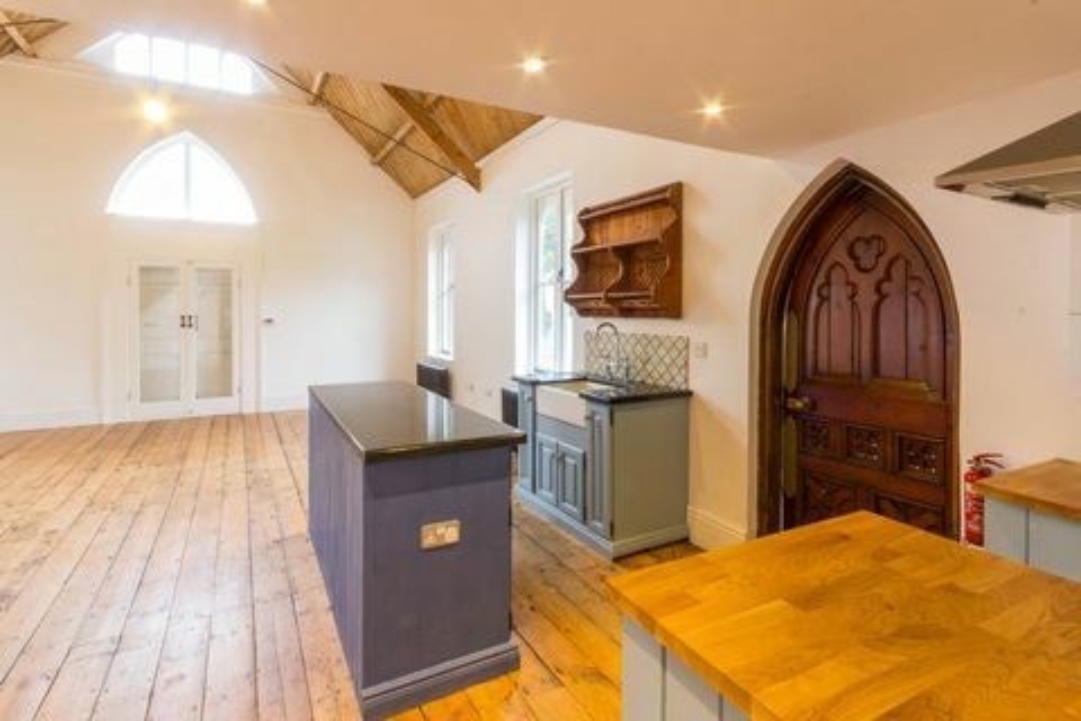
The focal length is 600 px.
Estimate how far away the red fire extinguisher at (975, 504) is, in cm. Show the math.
Edges: (990, 452), (966, 541)
Real size ~ 35.7 cm
Size in the image = sqrt((990 - 966)**2 + (541 - 452)**2) = 92 px
Depth = focal length * real size / size in the image = 600 * 35.7 / 92 = 232.8 cm
